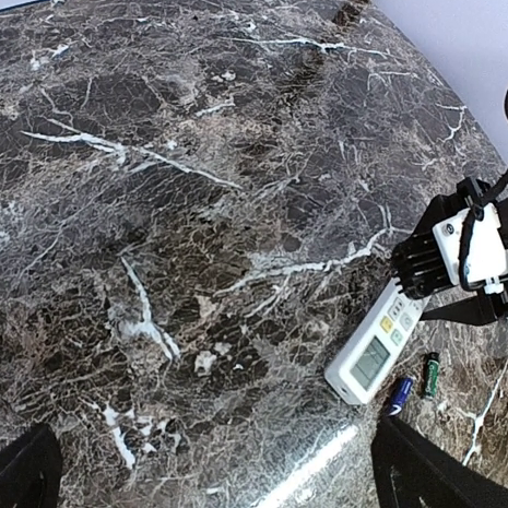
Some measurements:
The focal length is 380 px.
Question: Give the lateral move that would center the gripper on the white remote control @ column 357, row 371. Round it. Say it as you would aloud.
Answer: Right: ten centimetres

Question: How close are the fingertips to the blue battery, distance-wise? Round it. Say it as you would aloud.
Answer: Twenty-three centimetres

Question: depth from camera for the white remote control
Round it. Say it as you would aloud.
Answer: Twenty-four centimetres

